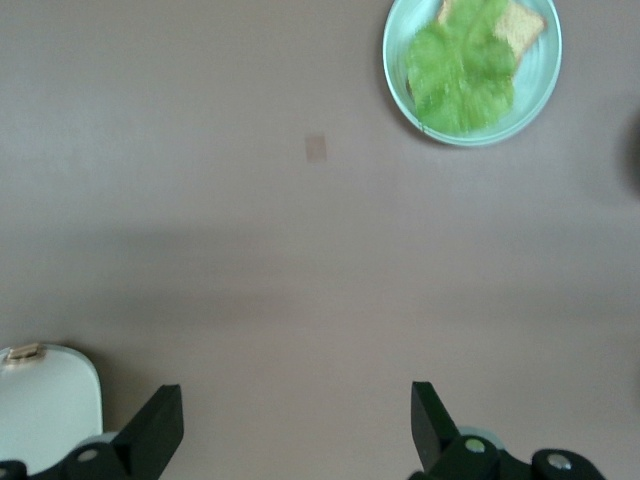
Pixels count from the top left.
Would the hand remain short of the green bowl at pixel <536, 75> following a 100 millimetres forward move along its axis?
Yes.

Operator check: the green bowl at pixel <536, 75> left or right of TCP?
Hmm, right.

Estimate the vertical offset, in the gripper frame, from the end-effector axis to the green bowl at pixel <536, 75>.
Go 228 millimetres up.

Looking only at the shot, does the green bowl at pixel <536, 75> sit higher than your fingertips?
Yes.

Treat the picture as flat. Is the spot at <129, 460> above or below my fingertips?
The spot at <129, 460> appears below the fingertips in the picture.

